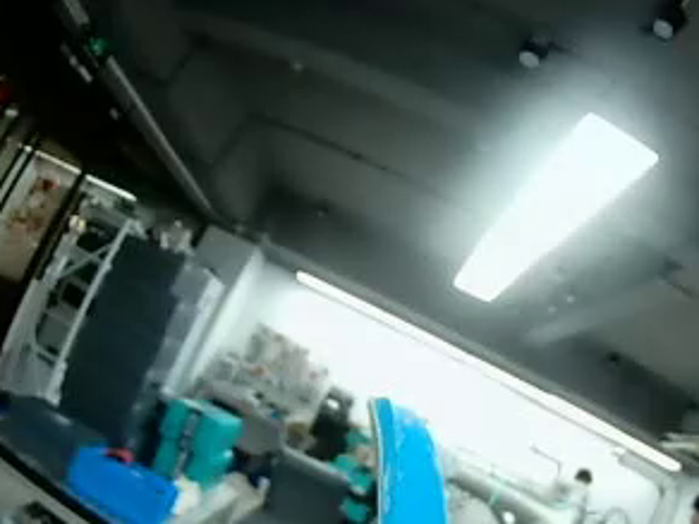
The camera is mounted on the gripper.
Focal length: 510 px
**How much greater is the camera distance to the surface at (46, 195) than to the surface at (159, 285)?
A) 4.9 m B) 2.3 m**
B)

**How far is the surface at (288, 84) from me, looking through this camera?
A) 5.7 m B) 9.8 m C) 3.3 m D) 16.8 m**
C)

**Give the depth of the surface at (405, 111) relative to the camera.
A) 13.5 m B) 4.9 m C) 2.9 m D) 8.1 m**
C)

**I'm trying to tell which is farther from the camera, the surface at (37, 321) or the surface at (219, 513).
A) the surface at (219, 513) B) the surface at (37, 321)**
B)

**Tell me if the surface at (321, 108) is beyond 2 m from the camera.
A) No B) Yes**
B)

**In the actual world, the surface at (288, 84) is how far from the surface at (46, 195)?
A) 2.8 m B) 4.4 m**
A)

